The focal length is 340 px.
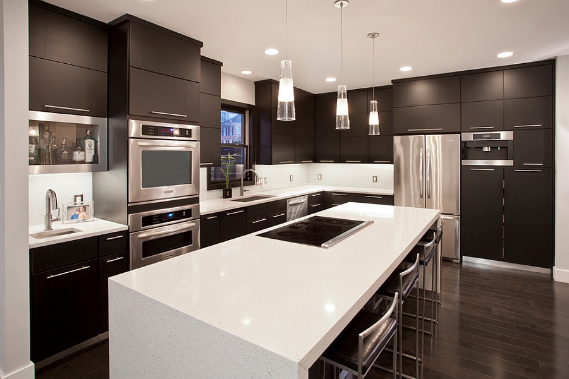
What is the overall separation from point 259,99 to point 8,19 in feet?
10.8

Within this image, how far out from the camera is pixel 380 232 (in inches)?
97.7

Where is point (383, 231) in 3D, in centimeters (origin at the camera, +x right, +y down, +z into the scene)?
(72, 31, 252)

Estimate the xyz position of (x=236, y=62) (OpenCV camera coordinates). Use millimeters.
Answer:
(-565, -1507, 4078)

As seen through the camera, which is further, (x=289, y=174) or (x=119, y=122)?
(x=289, y=174)

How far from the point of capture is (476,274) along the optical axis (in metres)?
4.24

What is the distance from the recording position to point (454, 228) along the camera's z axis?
4.67 metres

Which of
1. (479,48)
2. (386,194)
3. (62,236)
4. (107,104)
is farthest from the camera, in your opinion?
(386,194)

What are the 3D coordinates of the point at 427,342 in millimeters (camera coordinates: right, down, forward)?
(1119, 1203, 2705)

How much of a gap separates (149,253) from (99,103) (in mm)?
1327

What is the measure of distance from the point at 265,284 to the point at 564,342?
8.80ft

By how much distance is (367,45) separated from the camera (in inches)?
137

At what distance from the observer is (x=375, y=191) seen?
561 centimetres

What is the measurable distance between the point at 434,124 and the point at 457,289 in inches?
88.7

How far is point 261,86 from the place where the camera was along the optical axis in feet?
16.5

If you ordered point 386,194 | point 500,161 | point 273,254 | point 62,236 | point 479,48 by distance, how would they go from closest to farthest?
point 273,254 → point 62,236 → point 479,48 → point 500,161 → point 386,194

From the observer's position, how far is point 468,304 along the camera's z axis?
3387 millimetres

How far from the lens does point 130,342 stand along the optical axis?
147 centimetres

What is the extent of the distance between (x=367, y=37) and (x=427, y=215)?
1.76 metres

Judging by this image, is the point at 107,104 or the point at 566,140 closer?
the point at 107,104

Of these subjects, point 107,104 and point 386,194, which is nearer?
point 107,104

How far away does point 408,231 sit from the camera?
2.51 meters

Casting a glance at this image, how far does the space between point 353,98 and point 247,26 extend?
10.3 ft
